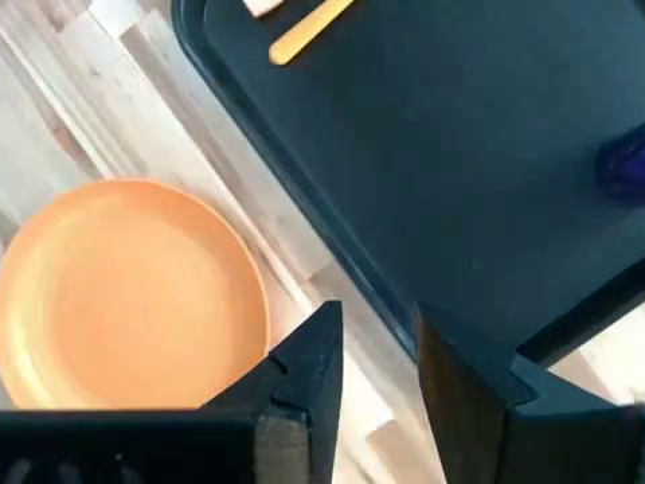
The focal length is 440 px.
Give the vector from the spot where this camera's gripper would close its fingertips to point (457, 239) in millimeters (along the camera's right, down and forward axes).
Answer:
(102, -20, 264)

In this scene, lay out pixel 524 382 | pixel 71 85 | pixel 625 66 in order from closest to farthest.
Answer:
pixel 524 382, pixel 625 66, pixel 71 85

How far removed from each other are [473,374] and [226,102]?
35.3 cm

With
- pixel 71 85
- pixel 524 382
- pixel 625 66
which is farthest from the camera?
pixel 71 85

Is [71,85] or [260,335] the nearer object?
[260,335]

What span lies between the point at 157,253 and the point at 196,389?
129mm

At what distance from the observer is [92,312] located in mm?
411

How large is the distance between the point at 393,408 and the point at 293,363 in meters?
0.349

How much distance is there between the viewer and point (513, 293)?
369 mm

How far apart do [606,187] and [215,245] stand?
0.335m

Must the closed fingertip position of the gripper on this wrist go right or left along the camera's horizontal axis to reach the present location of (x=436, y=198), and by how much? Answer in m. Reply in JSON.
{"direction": "right", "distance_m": 0.083}

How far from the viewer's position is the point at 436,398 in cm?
8.9

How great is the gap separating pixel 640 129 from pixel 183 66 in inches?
14.87

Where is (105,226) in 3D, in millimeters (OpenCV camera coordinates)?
(-197, -14, 402)

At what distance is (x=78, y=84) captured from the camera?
41.0 cm

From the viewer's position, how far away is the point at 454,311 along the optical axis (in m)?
0.376

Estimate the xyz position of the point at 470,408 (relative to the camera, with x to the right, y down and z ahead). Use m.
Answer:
(0.025, 0.028, 0.071)

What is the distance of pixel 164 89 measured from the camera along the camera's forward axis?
0.401m

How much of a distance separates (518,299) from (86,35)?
457 millimetres

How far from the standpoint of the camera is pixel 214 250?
390mm

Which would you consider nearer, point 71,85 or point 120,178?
point 120,178

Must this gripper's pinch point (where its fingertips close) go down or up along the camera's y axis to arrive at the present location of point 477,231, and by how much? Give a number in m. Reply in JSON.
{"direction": "up", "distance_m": 0.027}

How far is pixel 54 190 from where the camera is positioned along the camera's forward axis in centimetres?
41.7

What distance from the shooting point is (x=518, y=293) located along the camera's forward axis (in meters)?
0.368

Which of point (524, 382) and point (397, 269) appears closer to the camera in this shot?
point (524, 382)

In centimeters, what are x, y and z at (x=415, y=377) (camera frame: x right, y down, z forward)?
(8.3, 12.0, 38.3)

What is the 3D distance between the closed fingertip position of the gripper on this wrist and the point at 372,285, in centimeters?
26.3
